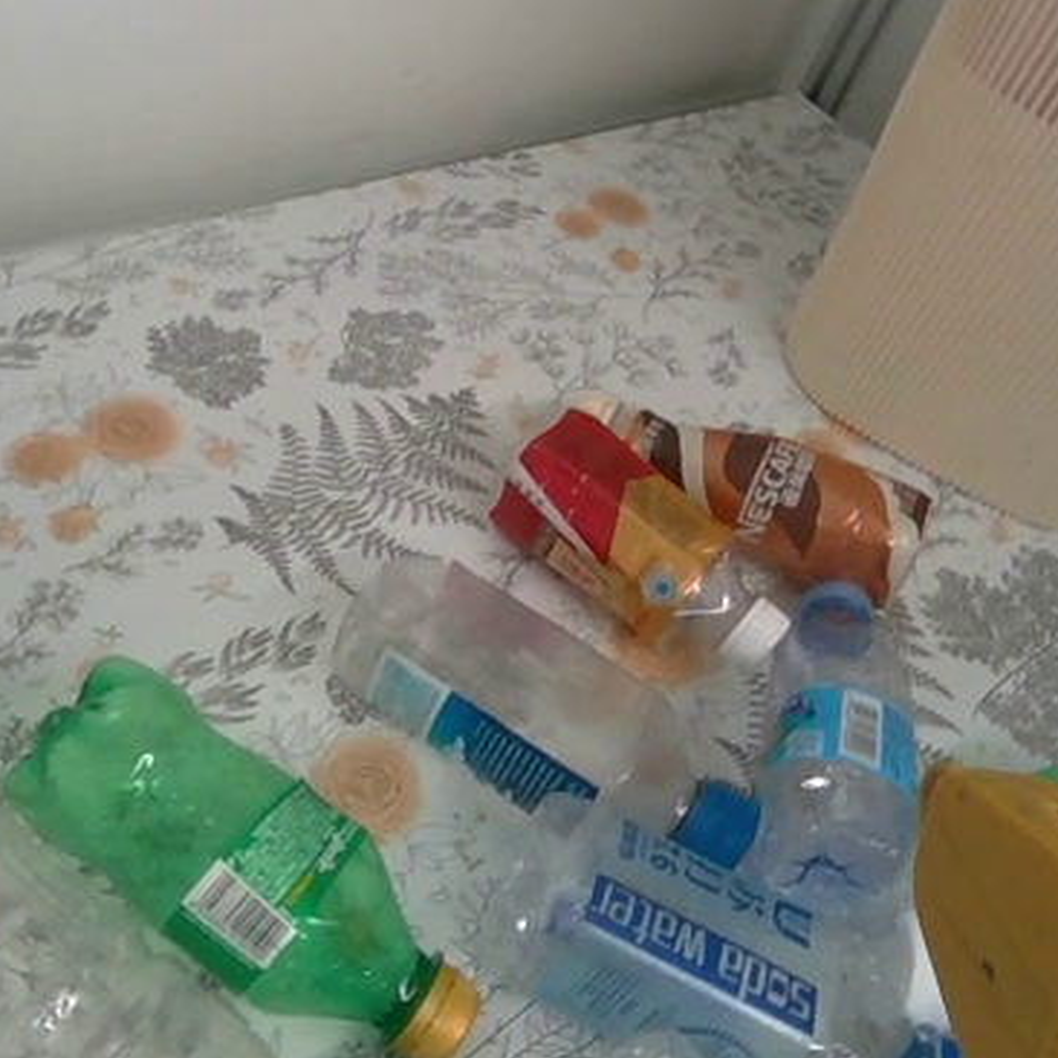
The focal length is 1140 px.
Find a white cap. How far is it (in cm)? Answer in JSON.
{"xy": [761, 628], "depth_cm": 46.1}
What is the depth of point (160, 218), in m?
0.690
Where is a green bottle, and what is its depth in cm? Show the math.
Pixel: (241, 862)
Edge pixels: (47, 714), (462, 1037)
Apparent size = √((462 − 47)² + (1037 − 714)²) = 526 px
Actual size ≈ 15.9 cm
Distance from the camera = focal length × actual size / apparent size = 1140 × 15.9 / 526 = 34.5 cm
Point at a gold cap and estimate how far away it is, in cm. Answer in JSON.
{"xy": [446, 1013], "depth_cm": 34.3}
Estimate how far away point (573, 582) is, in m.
0.488
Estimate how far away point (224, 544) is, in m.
0.481
